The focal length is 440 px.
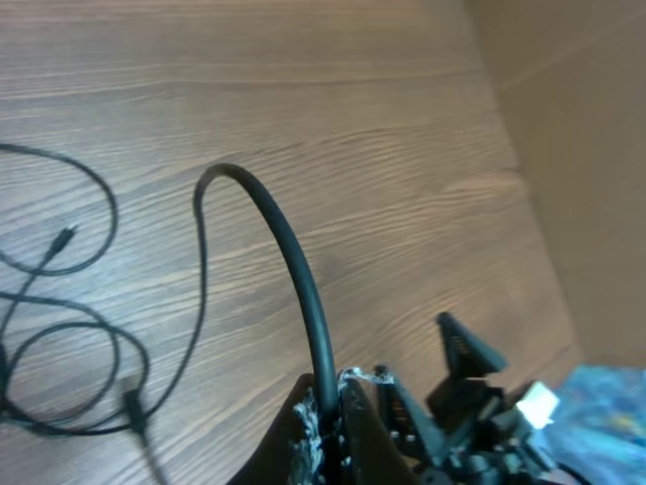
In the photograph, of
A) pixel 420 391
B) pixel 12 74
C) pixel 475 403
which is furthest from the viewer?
pixel 420 391

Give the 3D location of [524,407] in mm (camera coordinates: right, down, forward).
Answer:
(168, 138, 357)

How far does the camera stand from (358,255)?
2.095ft

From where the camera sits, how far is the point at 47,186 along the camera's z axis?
45.2cm

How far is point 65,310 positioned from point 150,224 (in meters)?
0.122

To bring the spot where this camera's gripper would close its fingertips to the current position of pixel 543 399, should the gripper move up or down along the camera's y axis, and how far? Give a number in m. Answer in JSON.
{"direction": "down", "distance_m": 0.101}

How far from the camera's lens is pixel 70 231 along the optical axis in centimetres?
45.5

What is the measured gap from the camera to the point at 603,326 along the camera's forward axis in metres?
0.850

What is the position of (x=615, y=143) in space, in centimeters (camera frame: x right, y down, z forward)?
(51.5, -17.4, 74.8)

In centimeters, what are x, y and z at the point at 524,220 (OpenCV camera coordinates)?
(40.8, -4.5, 87.1)

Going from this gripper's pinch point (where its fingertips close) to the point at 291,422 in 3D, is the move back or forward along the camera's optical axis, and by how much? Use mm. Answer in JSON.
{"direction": "back", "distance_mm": 25}

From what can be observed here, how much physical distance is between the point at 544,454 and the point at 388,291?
338 millimetres

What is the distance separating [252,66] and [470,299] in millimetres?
509

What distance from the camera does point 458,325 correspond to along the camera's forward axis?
44.0 cm

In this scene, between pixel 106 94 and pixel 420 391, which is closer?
pixel 106 94

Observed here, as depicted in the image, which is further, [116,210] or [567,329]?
[567,329]

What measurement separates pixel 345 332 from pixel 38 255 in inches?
14.59

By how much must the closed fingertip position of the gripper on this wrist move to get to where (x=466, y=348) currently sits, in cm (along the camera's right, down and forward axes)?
(14.4, 7.3, 34.4)

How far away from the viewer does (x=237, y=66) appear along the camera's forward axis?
59.3cm

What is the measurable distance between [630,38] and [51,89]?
839 millimetres

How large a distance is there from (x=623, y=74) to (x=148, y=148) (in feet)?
2.478

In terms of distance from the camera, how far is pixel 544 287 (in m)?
0.863

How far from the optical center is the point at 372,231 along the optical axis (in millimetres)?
661

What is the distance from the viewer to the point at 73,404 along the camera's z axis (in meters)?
0.427

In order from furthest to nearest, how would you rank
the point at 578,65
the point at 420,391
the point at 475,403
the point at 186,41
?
the point at 578,65 → the point at 420,391 → the point at 186,41 → the point at 475,403

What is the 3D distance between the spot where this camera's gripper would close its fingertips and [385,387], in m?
0.311

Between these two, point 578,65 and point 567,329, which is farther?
point 567,329
